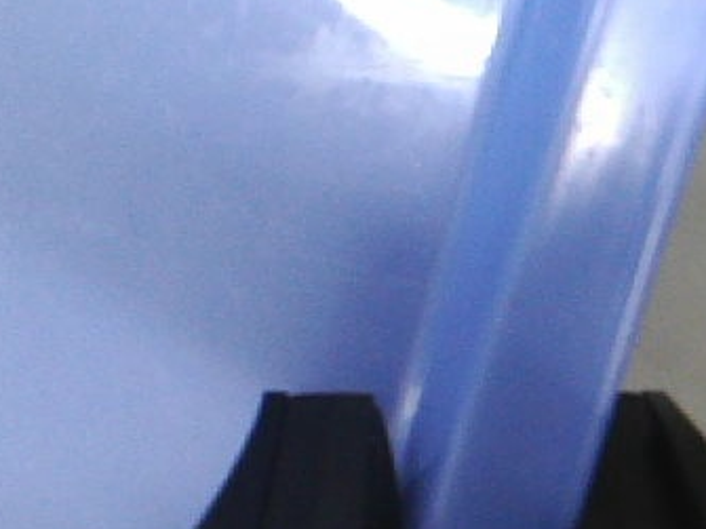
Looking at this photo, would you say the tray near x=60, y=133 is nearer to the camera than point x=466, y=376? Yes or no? no
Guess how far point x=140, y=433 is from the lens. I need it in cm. Its depth is about 16.5 cm.
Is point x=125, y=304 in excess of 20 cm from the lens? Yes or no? no
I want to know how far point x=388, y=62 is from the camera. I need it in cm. Roughly 14.6 cm.
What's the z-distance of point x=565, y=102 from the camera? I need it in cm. I'd say 10.5 cm.
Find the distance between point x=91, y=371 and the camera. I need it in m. Estimated at 0.164 m.
